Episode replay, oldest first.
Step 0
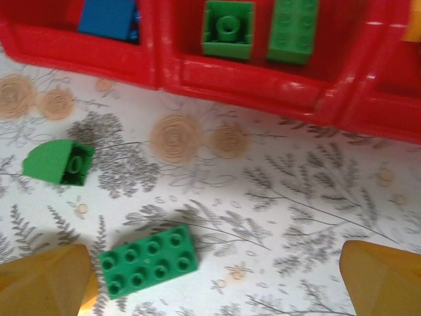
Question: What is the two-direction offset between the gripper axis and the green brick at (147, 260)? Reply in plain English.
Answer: Needs 4.4 cm to the left and 6.3 cm down to point at the green brick at (147, 260).

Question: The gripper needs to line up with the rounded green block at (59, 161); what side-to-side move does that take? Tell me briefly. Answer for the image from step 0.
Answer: Estimate: 10.5 cm to the left.

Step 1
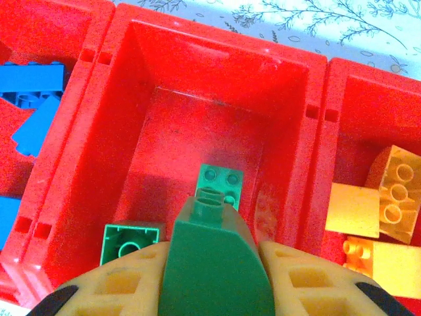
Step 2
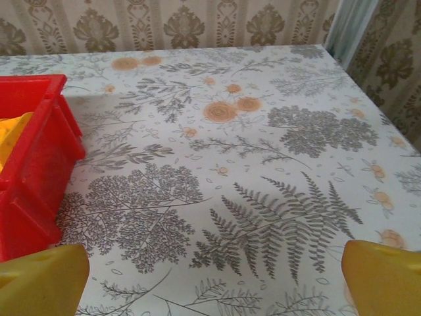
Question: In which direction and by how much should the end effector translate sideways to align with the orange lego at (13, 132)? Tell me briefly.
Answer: Around 15.3 cm to the left.

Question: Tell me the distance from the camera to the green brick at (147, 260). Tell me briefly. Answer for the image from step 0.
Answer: 17.2 cm.

